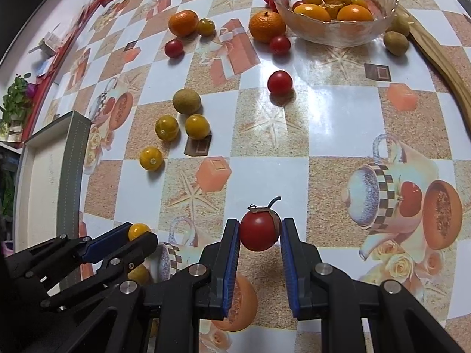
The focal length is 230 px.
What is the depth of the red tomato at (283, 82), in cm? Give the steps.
Actual size ≈ 2.0 cm
Endpoints: (267, 82), (292, 82)
Apparent size = 292 − 267 = 25 px
Depth = focal length × actual size ÷ apparent size = 230 × 2.0 ÷ 25 = 18.4 cm
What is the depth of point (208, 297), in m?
0.066
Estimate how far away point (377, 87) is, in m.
0.173
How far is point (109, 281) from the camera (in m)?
0.106
